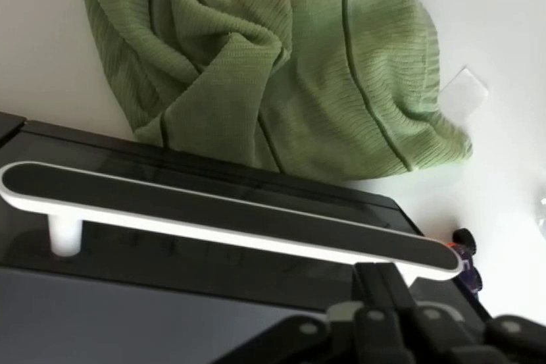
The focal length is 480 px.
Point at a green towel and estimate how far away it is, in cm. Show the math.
Pixel: (285, 86)
Endpoints: (113, 90), (438, 90)
Apparent span = 438 - 113 = 325 px
Actual span ≈ 24.6 cm
Depth = focal length · actual span / apparent span = 480 · 24.6 / 325 = 36.3 cm
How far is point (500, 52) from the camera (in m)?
0.41
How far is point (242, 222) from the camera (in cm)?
20.6
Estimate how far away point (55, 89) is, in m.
0.36
